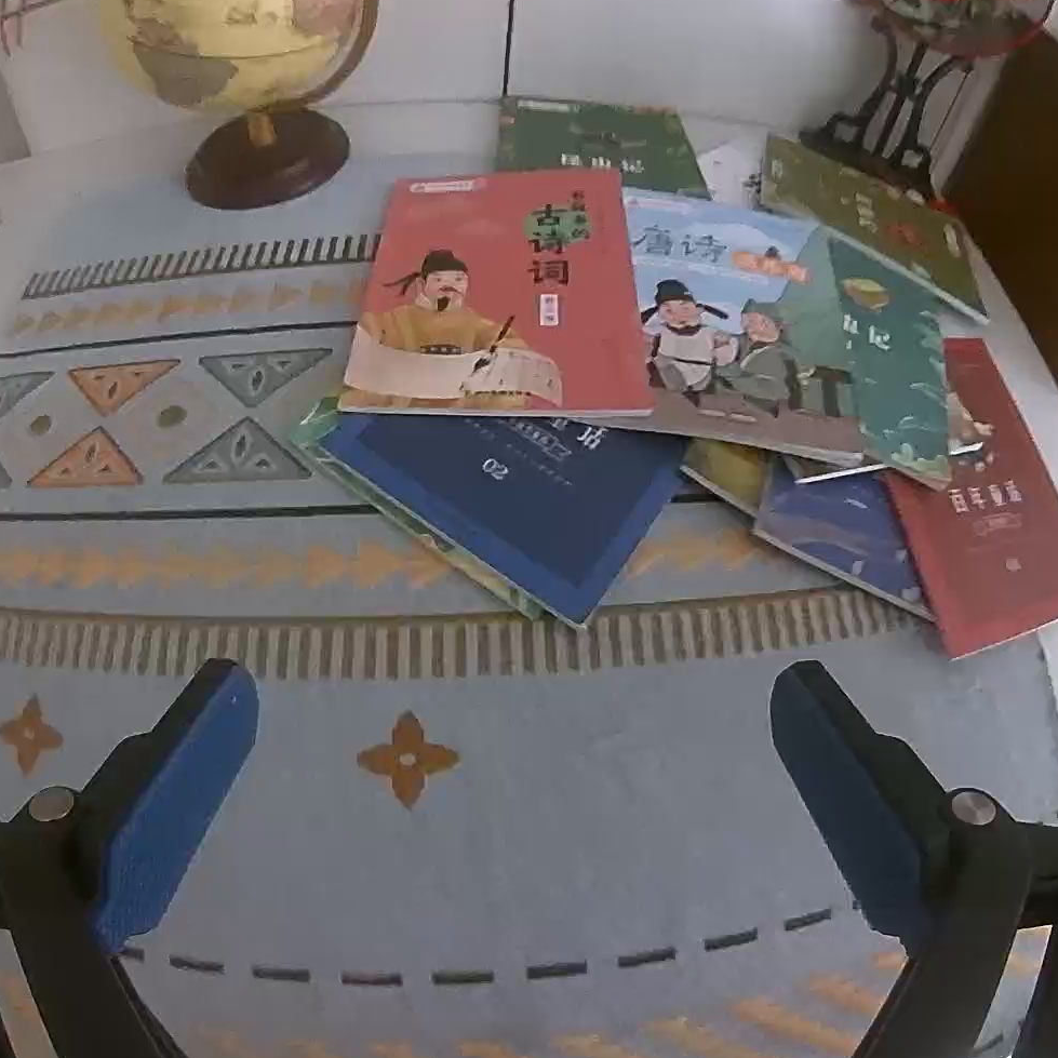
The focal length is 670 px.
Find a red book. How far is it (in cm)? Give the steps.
Pixel: (500, 293)
Edges: (365, 293), (634, 293)
Size in the image = 634 − 365 = 269 px
True size ≈ 16.3 cm
Depth = focal length × true size / size in the image = 670 × 16.3 / 269 = 40.6 cm
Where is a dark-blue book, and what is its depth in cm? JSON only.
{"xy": [836, 522], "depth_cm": 33.2}
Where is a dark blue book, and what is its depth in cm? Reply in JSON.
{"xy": [543, 507], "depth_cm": 32.7}
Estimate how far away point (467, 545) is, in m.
0.314
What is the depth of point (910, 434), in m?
0.347
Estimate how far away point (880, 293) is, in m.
0.419
